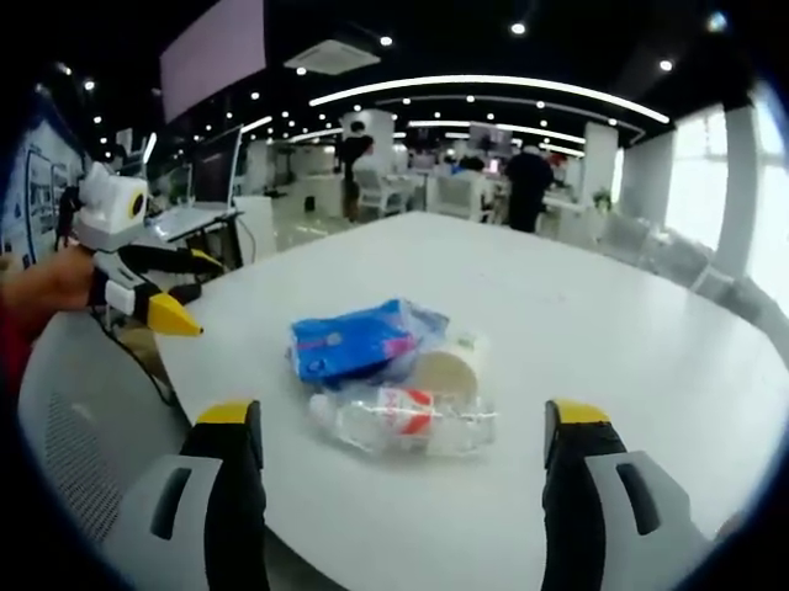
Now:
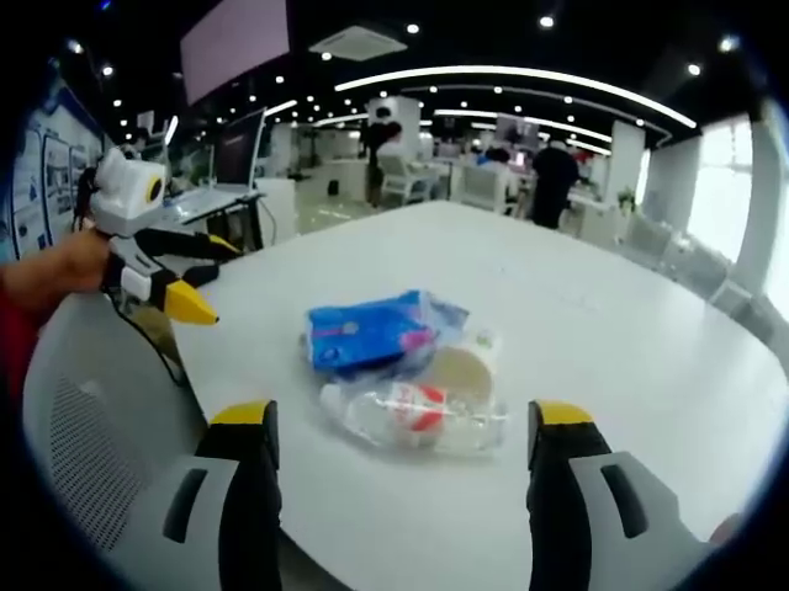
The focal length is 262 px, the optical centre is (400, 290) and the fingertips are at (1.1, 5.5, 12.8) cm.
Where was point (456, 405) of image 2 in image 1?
[444, 407]
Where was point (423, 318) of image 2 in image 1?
[405, 325]
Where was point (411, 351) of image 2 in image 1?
[395, 358]
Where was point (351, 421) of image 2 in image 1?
[342, 430]
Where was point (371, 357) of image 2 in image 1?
[357, 366]
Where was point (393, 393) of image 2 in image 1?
[381, 399]
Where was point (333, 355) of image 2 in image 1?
[319, 366]
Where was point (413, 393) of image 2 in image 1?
[400, 397]
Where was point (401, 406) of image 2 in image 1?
[389, 411]
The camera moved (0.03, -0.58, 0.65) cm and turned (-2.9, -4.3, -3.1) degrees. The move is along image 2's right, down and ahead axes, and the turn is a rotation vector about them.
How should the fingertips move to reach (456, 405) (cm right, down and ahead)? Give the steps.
In image 1: (444, 407)
Lens distortion: small
With the camera's turn undone = (444, 407) rotated by (2.9, 4.3, 3.1) degrees = (457, 396)
Disparity in y = 396 - 405 = -9 px, too small to triangulate
Depth: about 20.5 cm
Right of the camera: about 4.8 cm
Down from the camera: about 9.8 cm
Offset = (right, down, depth) - fingertips = (4.8, 9.8, 20.5) - (1.1, 5.5, 12.8) = (3.7, 4.3, 7.7) cm
Between the fingers? no
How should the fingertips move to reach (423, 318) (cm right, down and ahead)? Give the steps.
In image 1: (405, 325)
Lens distortion: small
With the camera's turn undone = (405, 325) rotated by (2.9, 4.3, 3.1) degrees = (423, 312)
Disparity in y = 312 - 318 = -6 px, too small to triangulate
Depth: about 29.8 cm
Right of the camera = (x - centre x) * depth / focal length = (423 - 400) * 29.8 / 262 = 2.6 cm
Down from the camera = (y - centre y) * depth / focal length = (318 - 290) * 29.8 / 262 = 3.2 cm
Offset = (right, down, depth) - fingertips = (2.6, 3.2, 29.8) - (1.1, 5.5, 12.8) = (1.5, -2.3, 17.0) cm
Between the fingers? no
